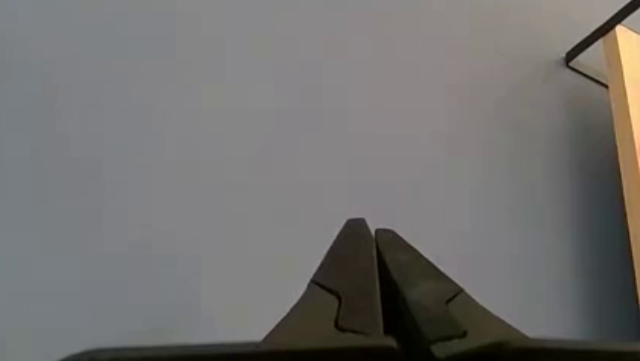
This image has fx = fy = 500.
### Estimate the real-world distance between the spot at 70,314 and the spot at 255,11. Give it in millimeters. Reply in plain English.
From the spot at 70,314 to the spot at 255,11 it is 180mm.

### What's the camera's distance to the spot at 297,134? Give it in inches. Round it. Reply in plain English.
Looking through the camera, the spot at 297,134 is about 10in away.

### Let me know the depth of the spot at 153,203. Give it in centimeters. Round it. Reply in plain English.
Measured from the camera, the spot at 153,203 is 21cm away.

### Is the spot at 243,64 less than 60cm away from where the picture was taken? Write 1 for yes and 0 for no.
1

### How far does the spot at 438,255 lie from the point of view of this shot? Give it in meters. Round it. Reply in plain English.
From the lens, the spot at 438,255 is about 0.25m away.

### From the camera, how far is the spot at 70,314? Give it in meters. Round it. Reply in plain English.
From the lens, the spot at 70,314 is about 0.18m away.

